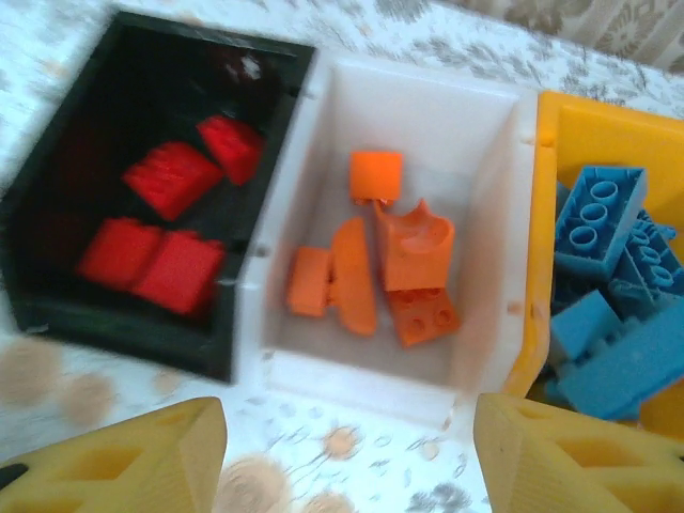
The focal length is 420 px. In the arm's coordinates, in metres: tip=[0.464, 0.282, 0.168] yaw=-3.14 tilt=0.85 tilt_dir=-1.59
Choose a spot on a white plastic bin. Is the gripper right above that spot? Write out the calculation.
White plastic bin: at (358, 374)
Going straight down, the gripper lands at: (341, 430)
Offset right in the picture: about 0.007 m
Offset up in the picture: about 0.024 m
Picture right, in the arm's axes = (cos(yaw), sin(yaw)) = (cos(-3.14), sin(-3.14)) = (-1.000, -0.002)
Picture up, in the arm's axes = (-sin(yaw), cos(yaw)) = (0.002, -1.000)
Move = offset right * picture right + offset up * picture up = 0.007 * (-1.000, -0.002) + 0.024 * (0.002, -1.000) = (-0.007, -0.024) m
New position = tip + move = (0.464, 0.282) + (-0.007, -0.024) = (0.457, 0.258) m
Length of the move = sqrt((-0.007)^2 + (-0.024)^2) = 0.025 m
Lined up (within 0.02 m)? 0.025 >= 0.02, so no
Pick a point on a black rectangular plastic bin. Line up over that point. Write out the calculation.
Black rectangular plastic bin: at (119, 322)
Going straight down, the gripper lands at: (341, 430)
Offset right in the picture: about -0.109 m
Offset up in the picture: about 0.049 m
Picture right, in the arm's axes = (cos(yaw), sin(yaw)) = (cos(-3.14), sin(-3.14)) = (-1.000, -0.002)
Picture up, in the arm's axes = (-sin(yaw), cos(yaw)) = (0.002, -1.000)
Move = offset right * picture right + offset up * picture up = -0.109 * (-1.000, -0.002) + 0.049 * (0.002, -1.000) = (0.109, -0.049) m
New position = tip + move = (0.464, 0.282) + (0.109, -0.049) = (0.573, 0.233) m
Length of the move = sqrt(0.109^2 + (-0.049)^2) = 0.120 m
Lined up to begin with (within 0.02 m)? 0.120 >= 0.02, so no
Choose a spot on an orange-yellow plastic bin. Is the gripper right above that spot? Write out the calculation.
Orange-yellow plastic bin: at (609, 122)
Going straight down, the gripper lands at: (341, 430)
Offset right in the picture: about 0.142 m
Offset up in the picture: about 0.147 m
Picture right, in the arm's axes = (cos(yaw), sin(yaw)) = (cos(-3.14), sin(-3.14)) = (-1.000, -0.002)
Picture up, in the arm's axes = (-sin(yaw), cos(yaw)) = (0.002, -1.000)
Move = offset right * picture right + offset up * picture up = 0.142 * (-1.000, -0.002) + 0.147 * (0.002, -1.000) = (-0.142, -0.147) m
New position = tip + move = (0.464, 0.282) + (-0.142, -0.147) = (0.322, 0.135) m
Length of the move = sqrt((-0.142)^2 + (-0.147)^2) = 0.204 m
Lined up (within 0.02 m)? 0.204 >= 0.02, so no
